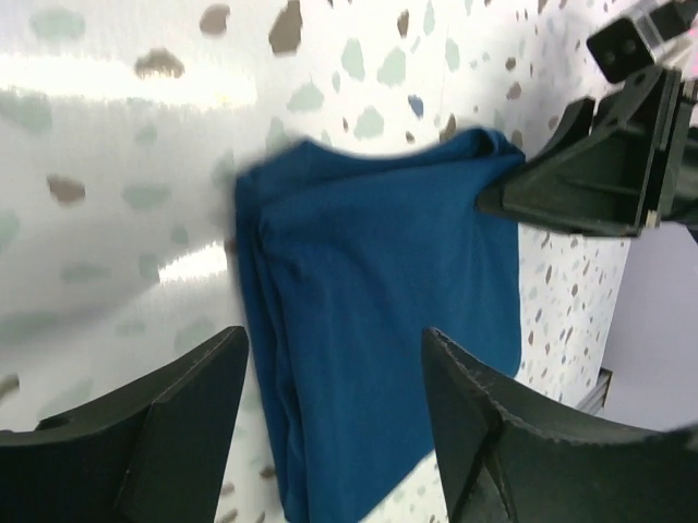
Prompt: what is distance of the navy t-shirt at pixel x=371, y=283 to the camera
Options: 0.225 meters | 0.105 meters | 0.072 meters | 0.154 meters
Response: 0.225 meters

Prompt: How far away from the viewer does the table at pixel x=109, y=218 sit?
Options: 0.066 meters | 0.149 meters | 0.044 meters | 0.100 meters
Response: 0.149 meters

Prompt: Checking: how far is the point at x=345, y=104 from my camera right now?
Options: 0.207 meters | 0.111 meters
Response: 0.207 meters

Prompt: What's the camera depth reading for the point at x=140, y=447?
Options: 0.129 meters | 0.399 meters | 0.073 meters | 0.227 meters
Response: 0.073 meters

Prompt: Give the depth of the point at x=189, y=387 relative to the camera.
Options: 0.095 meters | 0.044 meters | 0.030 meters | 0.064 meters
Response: 0.095 meters

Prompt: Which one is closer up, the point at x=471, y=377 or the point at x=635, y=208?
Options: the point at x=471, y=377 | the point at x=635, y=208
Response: the point at x=471, y=377

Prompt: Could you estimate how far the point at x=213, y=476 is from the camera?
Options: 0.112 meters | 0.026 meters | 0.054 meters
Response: 0.112 meters

